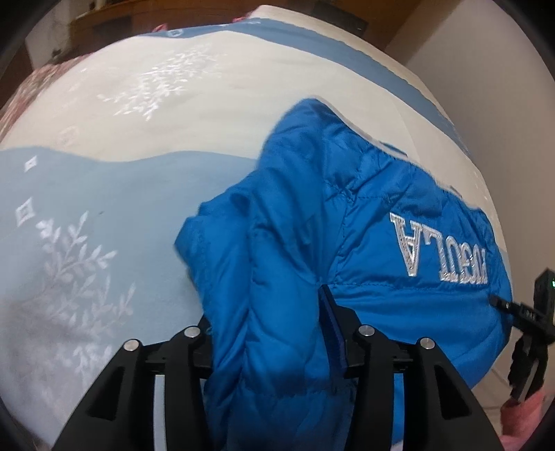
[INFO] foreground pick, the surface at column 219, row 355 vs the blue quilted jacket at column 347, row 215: surface at column 219, row 355
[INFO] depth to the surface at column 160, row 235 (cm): 13.5
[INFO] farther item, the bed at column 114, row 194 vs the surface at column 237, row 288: bed at column 114, row 194
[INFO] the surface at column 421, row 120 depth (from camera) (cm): 39.5
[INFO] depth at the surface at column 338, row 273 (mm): 144
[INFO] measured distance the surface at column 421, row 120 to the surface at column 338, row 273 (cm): 52.6
